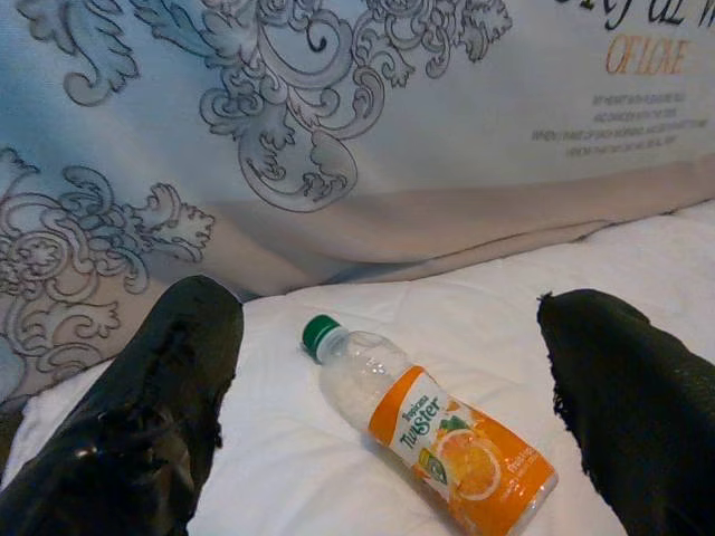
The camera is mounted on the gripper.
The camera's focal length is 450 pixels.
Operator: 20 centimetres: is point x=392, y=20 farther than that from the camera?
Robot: Yes
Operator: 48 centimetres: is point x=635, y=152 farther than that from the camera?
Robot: Yes
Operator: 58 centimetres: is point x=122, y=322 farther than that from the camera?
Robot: No
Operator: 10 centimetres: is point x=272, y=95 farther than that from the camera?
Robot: Yes
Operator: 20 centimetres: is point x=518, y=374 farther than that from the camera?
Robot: Yes
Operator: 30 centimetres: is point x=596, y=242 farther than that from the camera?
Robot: Yes
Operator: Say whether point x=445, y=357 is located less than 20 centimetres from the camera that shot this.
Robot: No
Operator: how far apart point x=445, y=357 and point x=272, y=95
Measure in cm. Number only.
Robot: 24.0
